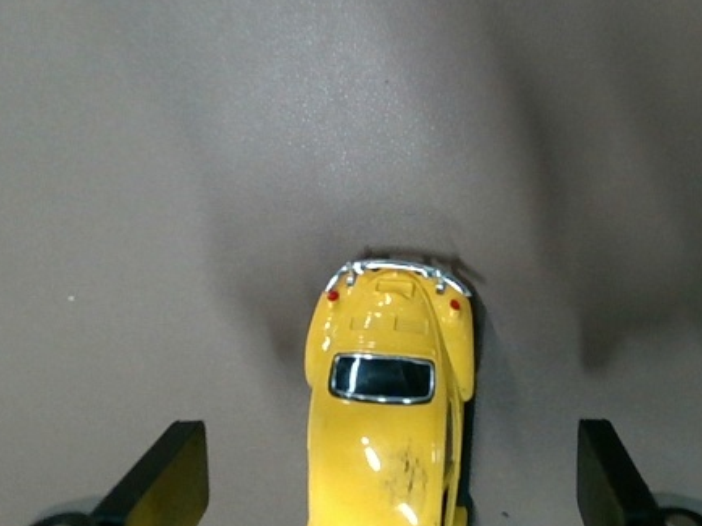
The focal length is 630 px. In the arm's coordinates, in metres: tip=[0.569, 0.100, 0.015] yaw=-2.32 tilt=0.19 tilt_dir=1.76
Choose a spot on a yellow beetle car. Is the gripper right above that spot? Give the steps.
Yellow beetle car: at (390, 358)
Spot straight below the gripper: (394, 431)
Offset right in the image ≈ 0.001 m
Offset up in the image ≈ 0.025 m
Image right, in the arm's axes = (cos(yaw), sin(yaw)) = (cos(-2.32), sin(-2.32)) = (-0.681, -0.732)
Image up, in the arm's axes = (-sin(yaw), cos(yaw)) = (0.732, -0.681)
Move = offset right * image right + offset up * image up = 0.001 * (-0.681, -0.732) + 0.025 * (0.732, -0.681) = (0.018, -0.018) m
Target = tip + move = (0.569, 0.100) + (0.018, -0.018) = (0.587, 0.082) m
Length of the move = sqrt(0.018^2 + (-0.018)^2) = 0.025 m
Lined up (within 0.02 m)? 0.025 >= 0.02, so no
